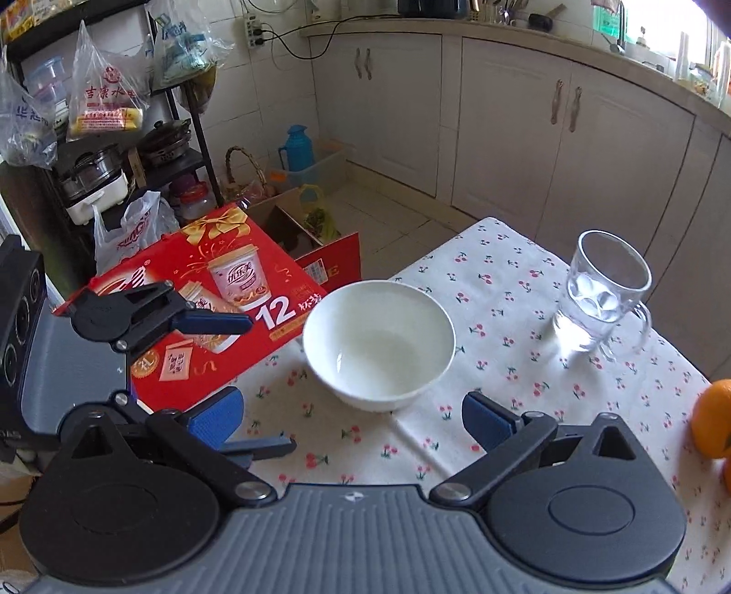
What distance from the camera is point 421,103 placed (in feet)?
3.53

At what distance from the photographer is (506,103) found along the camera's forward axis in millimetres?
830

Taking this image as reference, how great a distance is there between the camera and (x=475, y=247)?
393 mm

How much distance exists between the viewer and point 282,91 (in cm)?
135.8

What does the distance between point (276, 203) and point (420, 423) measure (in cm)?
81.5

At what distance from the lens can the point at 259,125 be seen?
1.40m

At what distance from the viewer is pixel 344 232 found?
139.2 centimetres

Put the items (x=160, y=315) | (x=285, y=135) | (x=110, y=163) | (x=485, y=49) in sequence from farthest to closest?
1. (x=285, y=135)
2. (x=110, y=163)
3. (x=485, y=49)
4. (x=160, y=315)

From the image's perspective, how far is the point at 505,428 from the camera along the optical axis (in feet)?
0.32

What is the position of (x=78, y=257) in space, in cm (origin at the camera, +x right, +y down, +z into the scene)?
(-101.1, -20.7, 93.6)

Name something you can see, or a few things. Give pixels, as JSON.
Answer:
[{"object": "red carton", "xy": [205, 301]}, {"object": "orange", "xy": [715, 418]}]

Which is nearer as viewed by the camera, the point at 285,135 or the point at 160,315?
the point at 160,315

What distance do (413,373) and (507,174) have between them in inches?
39.37

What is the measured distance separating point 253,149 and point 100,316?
1.53 meters

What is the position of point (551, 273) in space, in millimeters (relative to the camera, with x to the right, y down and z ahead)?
(236, -49, 357)

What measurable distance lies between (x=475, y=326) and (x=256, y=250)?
305 mm

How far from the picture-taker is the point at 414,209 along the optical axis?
1463 millimetres

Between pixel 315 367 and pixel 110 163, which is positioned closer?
pixel 315 367
